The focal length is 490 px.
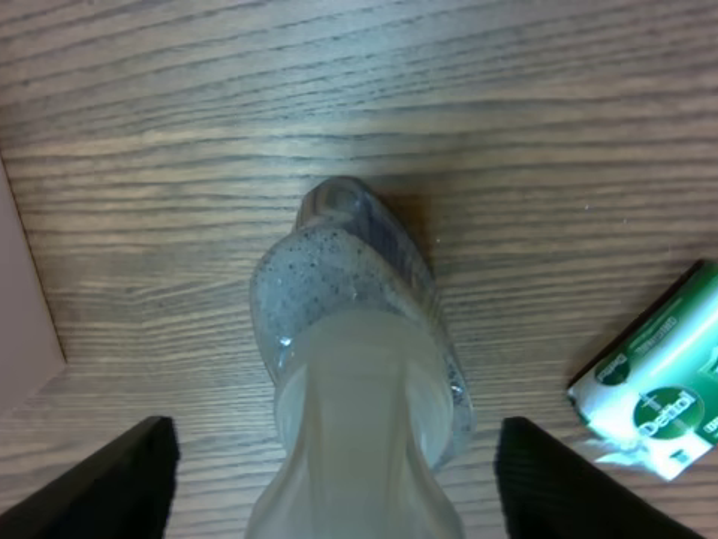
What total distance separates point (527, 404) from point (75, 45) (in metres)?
0.271

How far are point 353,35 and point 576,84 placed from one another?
9.3cm

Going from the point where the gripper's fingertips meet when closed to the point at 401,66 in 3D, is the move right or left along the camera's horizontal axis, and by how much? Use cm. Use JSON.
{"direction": "right", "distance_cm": 2.4}

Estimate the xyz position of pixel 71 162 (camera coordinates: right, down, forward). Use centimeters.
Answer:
(-13.6, -5.0, 21.9)

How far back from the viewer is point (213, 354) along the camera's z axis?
24.8 cm

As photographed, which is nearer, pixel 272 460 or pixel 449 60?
pixel 449 60

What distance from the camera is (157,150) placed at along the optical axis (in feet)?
0.709

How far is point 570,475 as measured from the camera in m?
0.070

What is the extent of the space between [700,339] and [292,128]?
19.2 cm

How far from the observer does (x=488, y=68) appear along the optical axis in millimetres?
201

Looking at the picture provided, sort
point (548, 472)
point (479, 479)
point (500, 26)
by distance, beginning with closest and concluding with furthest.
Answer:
point (548, 472), point (500, 26), point (479, 479)

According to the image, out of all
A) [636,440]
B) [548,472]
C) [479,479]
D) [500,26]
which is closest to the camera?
[548,472]

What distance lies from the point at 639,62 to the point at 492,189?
0.241ft

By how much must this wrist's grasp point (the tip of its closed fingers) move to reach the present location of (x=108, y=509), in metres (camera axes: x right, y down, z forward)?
(-0.030, 0.000, -0.028)

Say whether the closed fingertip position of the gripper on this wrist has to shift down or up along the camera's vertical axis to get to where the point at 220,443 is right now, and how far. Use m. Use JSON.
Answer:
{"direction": "down", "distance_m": 0.063}

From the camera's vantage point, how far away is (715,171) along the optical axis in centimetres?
21.1

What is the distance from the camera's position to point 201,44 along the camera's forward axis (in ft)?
0.661

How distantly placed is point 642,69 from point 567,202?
58 millimetres

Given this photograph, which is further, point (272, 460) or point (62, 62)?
point (272, 460)

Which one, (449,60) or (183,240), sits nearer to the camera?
(449,60)

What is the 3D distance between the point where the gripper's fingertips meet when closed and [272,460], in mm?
192

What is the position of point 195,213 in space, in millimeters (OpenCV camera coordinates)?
(-78, -26, 225)

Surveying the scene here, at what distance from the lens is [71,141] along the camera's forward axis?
0.709 ft

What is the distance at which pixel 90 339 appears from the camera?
0.248 m

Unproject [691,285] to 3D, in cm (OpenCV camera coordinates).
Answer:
(14.2, 0.7, 21.6)

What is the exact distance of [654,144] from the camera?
0.684 ft
